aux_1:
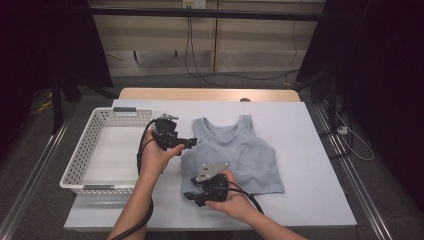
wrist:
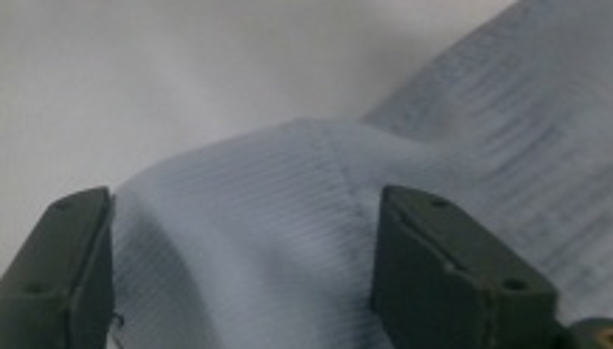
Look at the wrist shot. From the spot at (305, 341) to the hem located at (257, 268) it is 13 millimetres.
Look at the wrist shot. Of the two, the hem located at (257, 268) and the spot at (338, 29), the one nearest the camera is the hem located at (257, 268).
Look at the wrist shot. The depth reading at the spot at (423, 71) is 151 millimetres.
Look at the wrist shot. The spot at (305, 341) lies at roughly 91 millimetres from the camera.
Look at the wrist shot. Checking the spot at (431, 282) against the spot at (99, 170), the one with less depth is the spot at (431, 282).
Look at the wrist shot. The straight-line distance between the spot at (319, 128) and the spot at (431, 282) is 47 millimetres.
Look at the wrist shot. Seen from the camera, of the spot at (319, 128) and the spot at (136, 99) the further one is the spot at (136, 99).
